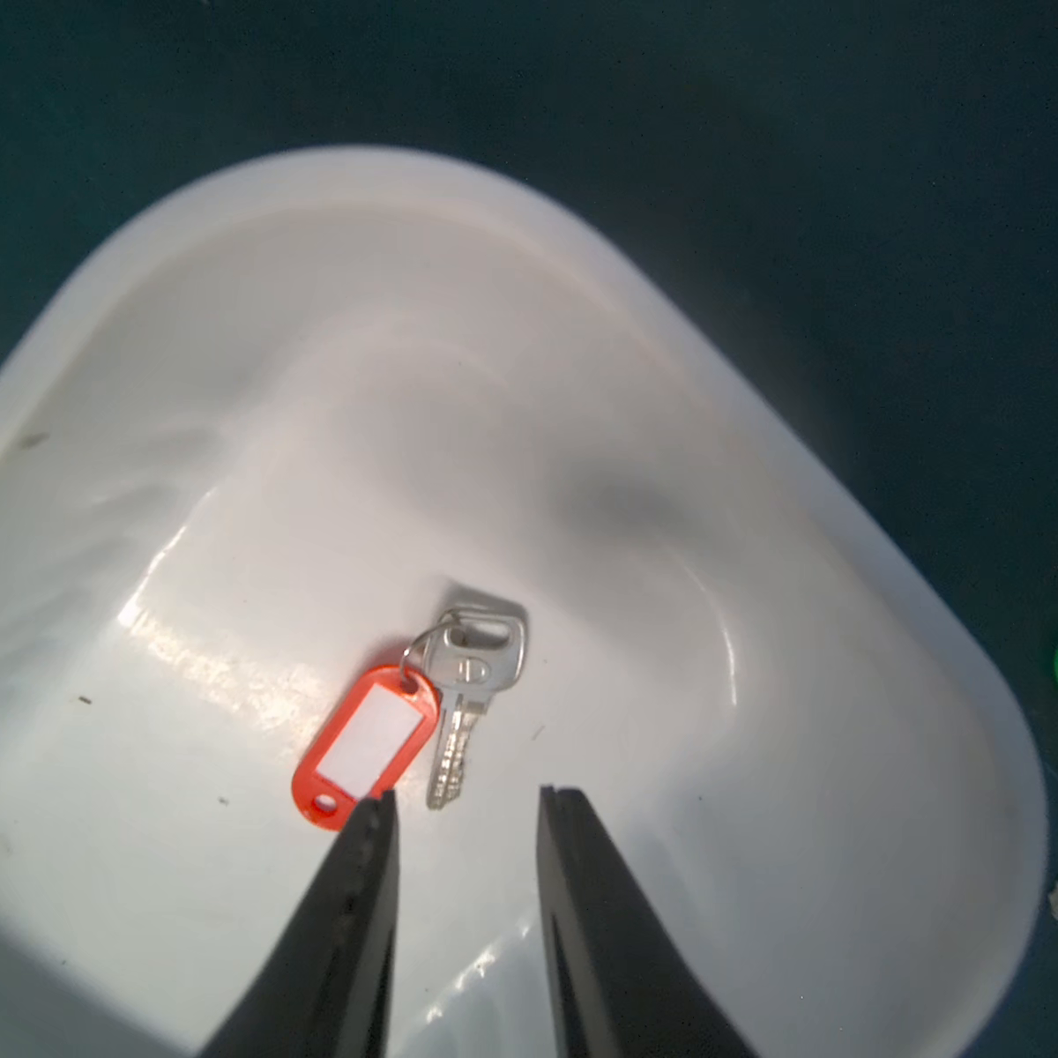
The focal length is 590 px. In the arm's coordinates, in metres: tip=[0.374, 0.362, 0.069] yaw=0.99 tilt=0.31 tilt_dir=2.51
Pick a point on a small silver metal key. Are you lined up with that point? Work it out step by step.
Small silver metal key: pixel (470, 682)
Where the gripper would land: (454, 701)
Error right in the image ≈ 0.003 m
Error up in the image ≈ 0.004 m
Image right, in the arm's axes = (cos(yaw), sin(yaw)) = (cos(0.99), sin(0.99)) = (0.549, 0.836)
Image up, in the arm's axes = (-sin(yaw), cos(yaw)) = (-0.836, 0.549)
Move = error right × image right + error up × image up = 0.003 × (0.549, 0.836) + 0.004 × (-0.836, 0.549) = (-0.002, 0.005) m
New position = tip + move = (0.374, 0.362) + (-0.002, 0.005) = (0.372, 0.367) m
Distance to move = √((-0.002)² + 0.005²) = 0.005 m
Lined up (within 0.02 m)? 0.005 < 0.02, so yes
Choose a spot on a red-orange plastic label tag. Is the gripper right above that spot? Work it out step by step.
Red-orange plastic label tag: pixel (365, 743)
Where the gripper would land: (454, 701)
Error right in the image ≈ -0.022 m
Error up in the image ≈ -0.010 m
Image right, in the arm's axes = (cos(yaw), sin(yaw)) = (cos(0.99), sin(0.99)) = (0.549, 0.836)
Image up, in the arm's axes = (-sin(yaw), cos(yaw)) = (-0.836, 0.549)
Move = error right × image right + error up × image up = -0.022 × (0.549, 0.836) + (-0.010) × (-0.836, 0.549) = (-0.004, -0.024) m
New position = tip + move = (0.374, 0.362) + (-0.004, -0.024) = (0.370, 0.338) m
Distance to move = √((-0.004)² + (-0.024)²) = 0.024 m
Lined up (within 0.02 m)? 0.024 ≥ 0.02, so no
